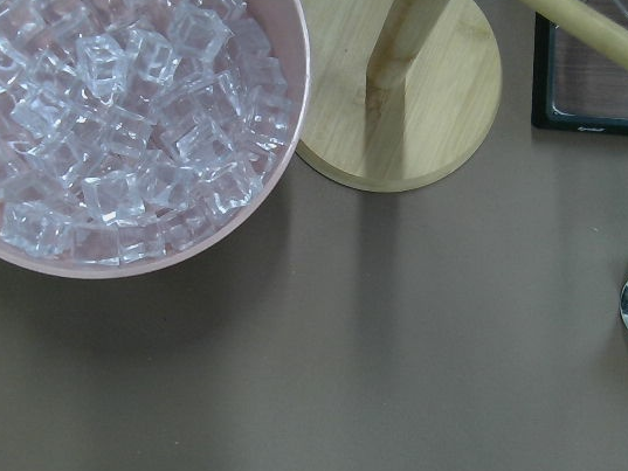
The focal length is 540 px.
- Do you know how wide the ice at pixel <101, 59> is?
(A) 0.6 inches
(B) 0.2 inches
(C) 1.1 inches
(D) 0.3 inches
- C
